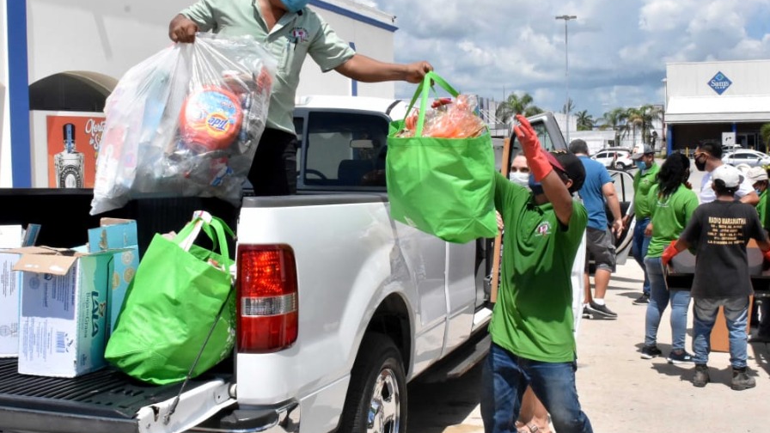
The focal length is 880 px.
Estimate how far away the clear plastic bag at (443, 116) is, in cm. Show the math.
Edges: (403, 129), (486, 129)
True size ≈ 35.3 cm
Size in the image = 486 − 403 = 83 px
Depth = focal length × true size ÷ size in the image = 880 × 35.3 ÷ 83 = 374.3 cm
